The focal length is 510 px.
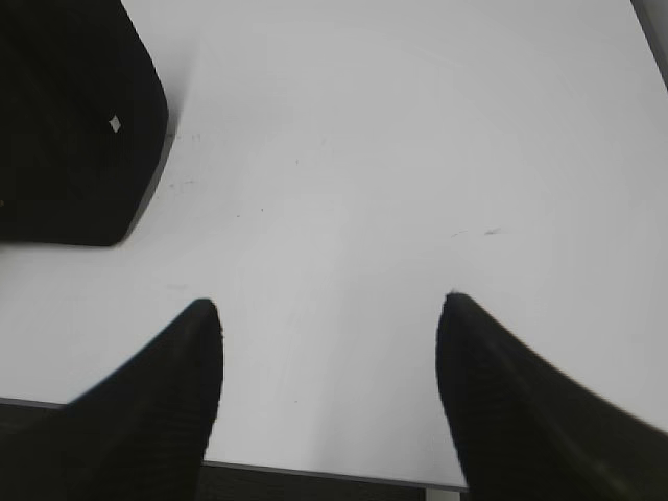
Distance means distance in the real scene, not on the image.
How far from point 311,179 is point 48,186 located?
0.671 ft

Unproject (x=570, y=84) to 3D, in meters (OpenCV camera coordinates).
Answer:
(0.234, -0.148, 0.517)

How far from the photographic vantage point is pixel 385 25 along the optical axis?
57.8 cm

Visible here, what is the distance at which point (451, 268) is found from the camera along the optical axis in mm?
404

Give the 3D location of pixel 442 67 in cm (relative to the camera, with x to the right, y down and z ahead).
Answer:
(11.0, -17.1, 53.6)

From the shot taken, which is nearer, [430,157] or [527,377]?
[527,377]

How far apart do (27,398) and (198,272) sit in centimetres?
14.3

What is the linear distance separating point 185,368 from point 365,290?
0.31 metres

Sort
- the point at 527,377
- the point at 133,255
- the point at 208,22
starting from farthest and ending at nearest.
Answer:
the point at 208,22 → the point at 133,255 → the point at 527,377

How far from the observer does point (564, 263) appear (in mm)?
404

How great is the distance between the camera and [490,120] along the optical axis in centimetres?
49.2

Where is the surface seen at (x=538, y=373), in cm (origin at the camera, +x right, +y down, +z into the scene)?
(3.3, 2.3, 8.5)

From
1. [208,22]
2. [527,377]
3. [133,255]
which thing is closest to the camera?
[527,377]

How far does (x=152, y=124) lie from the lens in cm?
42.7

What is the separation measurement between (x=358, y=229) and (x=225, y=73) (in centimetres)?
24.0

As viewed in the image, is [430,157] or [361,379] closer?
[361,379]

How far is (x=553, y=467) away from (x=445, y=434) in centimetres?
29.3

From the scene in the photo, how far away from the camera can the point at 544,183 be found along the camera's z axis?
44.8cm

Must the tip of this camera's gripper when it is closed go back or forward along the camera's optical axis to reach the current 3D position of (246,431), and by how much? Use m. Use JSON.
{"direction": "forward", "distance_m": 0.220}

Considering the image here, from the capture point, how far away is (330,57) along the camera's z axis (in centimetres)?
55.0

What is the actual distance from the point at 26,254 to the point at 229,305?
0.587ft

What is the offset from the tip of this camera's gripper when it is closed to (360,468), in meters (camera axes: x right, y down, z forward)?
(0.017, 0.125, 0.206)

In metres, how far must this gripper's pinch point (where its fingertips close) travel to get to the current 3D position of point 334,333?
0.26

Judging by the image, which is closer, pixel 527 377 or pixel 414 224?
pixel 527 377

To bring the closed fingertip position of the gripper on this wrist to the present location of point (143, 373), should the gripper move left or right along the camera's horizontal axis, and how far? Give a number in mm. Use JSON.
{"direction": "left", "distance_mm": 31}

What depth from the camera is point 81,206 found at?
38.8cm

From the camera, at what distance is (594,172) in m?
0.45
